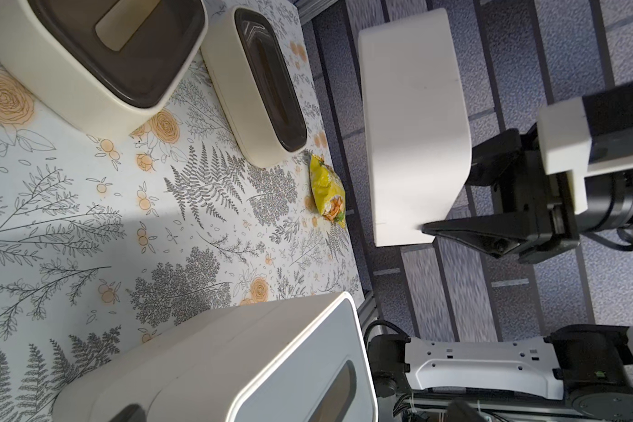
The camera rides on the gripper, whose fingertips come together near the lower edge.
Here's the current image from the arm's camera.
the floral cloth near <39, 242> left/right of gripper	left
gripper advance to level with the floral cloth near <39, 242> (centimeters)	15.0
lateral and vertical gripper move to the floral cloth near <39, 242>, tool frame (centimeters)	19.6 left, 2.0 down
